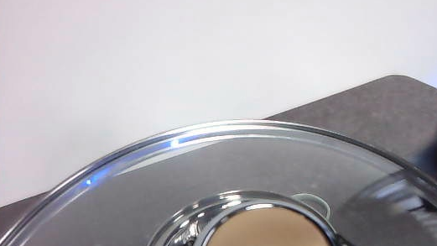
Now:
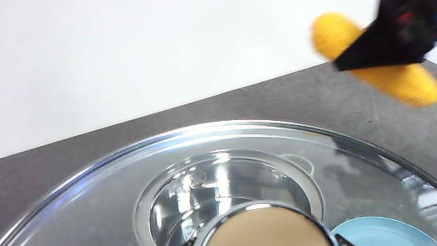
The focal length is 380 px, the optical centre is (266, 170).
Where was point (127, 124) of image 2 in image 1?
hidden
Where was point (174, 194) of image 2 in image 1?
out of view
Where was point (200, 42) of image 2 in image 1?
[206, 81]
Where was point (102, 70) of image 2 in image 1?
[109, 113]
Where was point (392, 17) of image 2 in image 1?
moved
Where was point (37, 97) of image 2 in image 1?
[43, 144]
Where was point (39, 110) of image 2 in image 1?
[46, 156]
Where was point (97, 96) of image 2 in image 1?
[104, 139]
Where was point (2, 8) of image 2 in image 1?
[8, 58]
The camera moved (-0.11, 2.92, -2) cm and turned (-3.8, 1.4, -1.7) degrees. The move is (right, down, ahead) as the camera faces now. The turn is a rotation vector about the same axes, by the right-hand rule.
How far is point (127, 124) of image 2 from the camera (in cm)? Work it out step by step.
In image 1: hidden, so can't triangulate
Depth by eye ≈ 84.8 cm
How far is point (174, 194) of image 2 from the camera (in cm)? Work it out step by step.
In image 1: out of view, so can't triangulate
Depth by eye ≈ 18.2 cm
